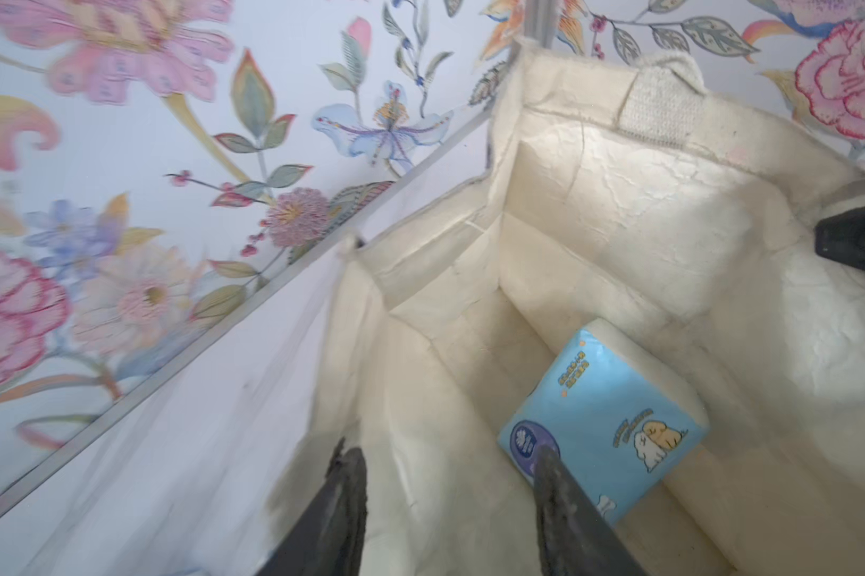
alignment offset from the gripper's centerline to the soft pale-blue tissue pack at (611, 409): right: 4.6 inches, down: 4.7 inches
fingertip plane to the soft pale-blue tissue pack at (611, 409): 5.0 inches
